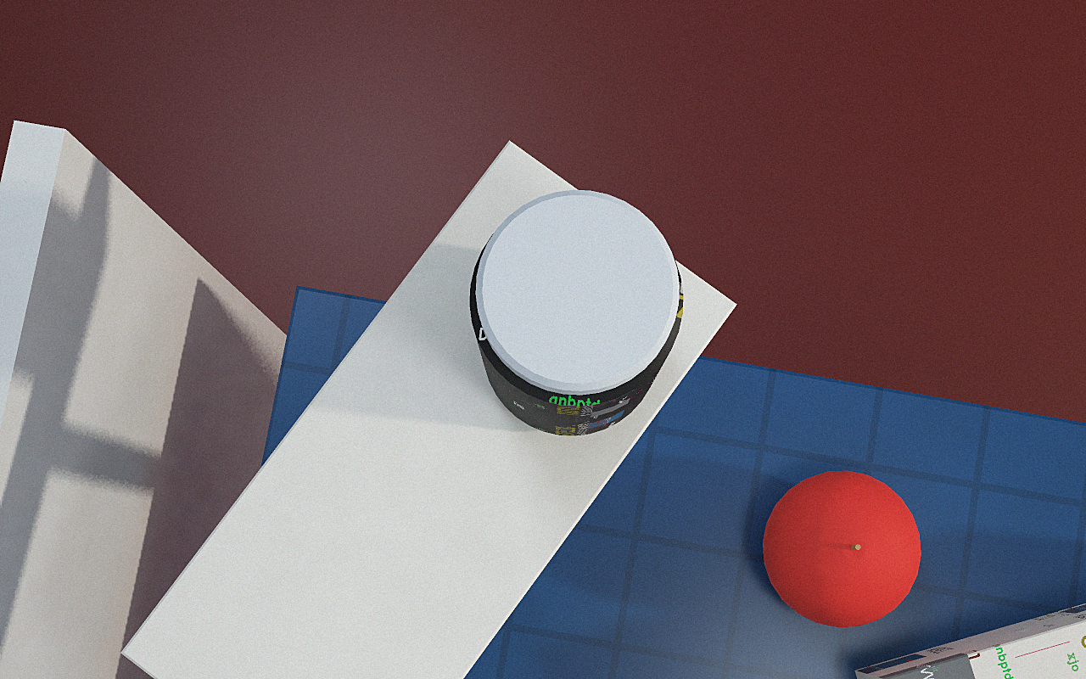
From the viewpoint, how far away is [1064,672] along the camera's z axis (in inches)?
31.21

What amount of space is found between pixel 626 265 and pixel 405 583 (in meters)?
0.18

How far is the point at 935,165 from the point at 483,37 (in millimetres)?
430

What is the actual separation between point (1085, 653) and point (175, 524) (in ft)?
1.60

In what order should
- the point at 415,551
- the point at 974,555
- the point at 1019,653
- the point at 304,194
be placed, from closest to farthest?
the point at 415,551
the point at 1019,653
the point at 974,555
the point at 304,194

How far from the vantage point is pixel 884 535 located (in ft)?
2.65

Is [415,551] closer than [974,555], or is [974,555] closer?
[415,551]

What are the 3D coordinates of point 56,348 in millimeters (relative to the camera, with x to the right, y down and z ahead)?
(-195, 4, 695)

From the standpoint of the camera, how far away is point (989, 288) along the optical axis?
156.8cm

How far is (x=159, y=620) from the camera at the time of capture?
62.5cm

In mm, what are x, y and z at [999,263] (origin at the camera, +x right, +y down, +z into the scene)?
(413, -69, 1571)

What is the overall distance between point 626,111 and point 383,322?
0.98 metres

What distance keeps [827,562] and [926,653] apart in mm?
86

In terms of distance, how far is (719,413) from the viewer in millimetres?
884

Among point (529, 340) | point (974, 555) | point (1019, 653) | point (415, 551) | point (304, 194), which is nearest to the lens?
point (529, 340)

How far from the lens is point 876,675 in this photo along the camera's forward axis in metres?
0.81

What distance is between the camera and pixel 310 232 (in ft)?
5.17

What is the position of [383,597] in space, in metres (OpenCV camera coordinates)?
(-0.057, 0.093, 0.626)

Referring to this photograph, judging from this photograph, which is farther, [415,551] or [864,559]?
[864,559]

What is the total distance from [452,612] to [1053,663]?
0.32 metres

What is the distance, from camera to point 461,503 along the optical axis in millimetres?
630

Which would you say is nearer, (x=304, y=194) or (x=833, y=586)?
(x=833, y=586)

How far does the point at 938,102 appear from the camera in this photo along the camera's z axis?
62.65 inches
